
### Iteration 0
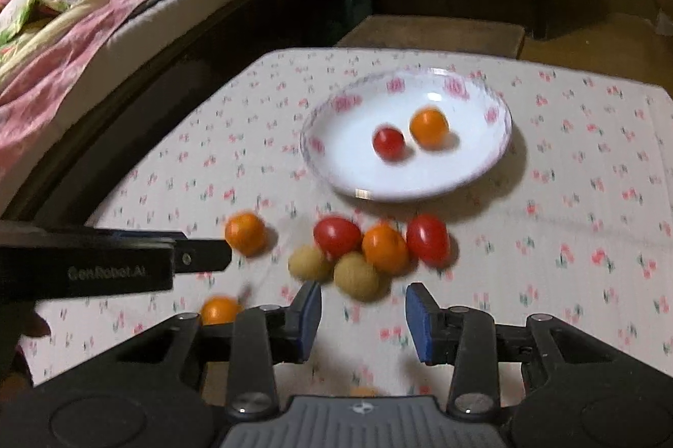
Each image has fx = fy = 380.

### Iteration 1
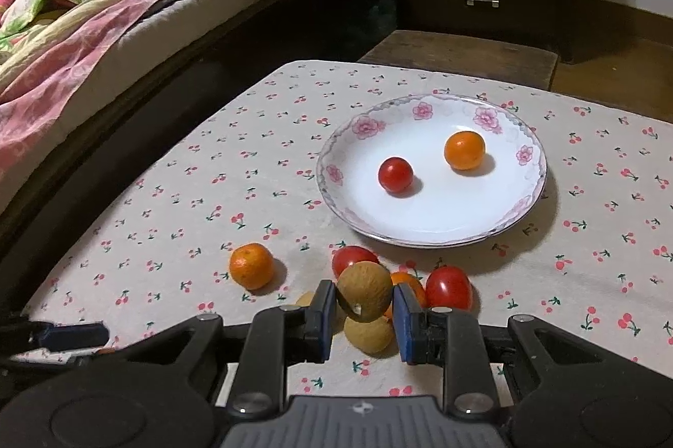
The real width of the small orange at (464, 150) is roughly 0.04 meters.
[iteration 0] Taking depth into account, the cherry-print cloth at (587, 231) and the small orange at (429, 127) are 0.16 meters apart.
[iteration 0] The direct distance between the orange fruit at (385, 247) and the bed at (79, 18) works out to 0.54 meters.
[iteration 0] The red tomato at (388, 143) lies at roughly 0.32 meters from the camera.
